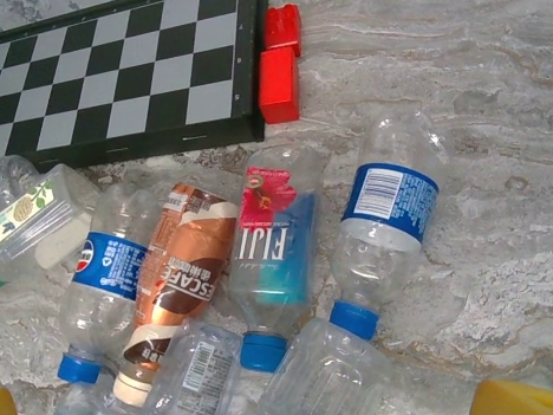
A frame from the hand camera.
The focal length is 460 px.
Can the camera see the plastic bottles right now? Reply YES or NO.
=> YES
What depth does the camera see the table at (521, 125) at in cm? Answer "null" if you can't see it.
=> roughly 36.3 cm
